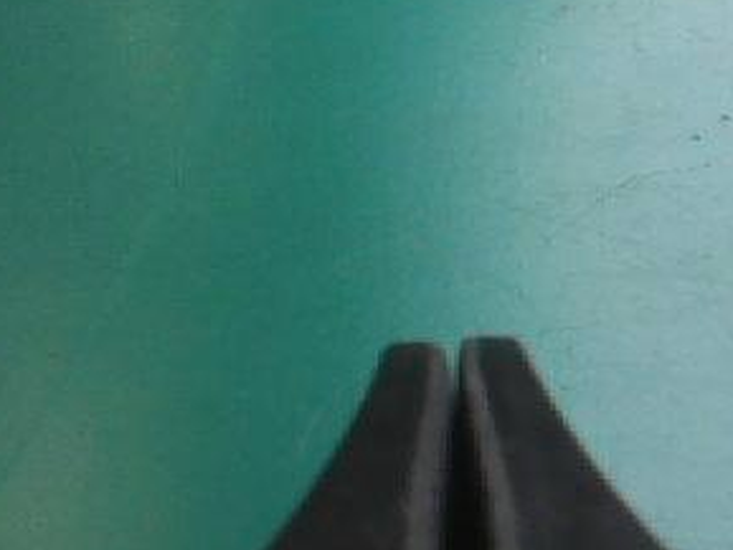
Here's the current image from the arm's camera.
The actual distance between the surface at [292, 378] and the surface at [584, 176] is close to 0.109 meters.
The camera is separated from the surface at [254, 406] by 0.332 meters.
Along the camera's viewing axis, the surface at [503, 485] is 0.091 meters out.
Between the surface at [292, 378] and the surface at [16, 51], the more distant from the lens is the surface at [16, 51].
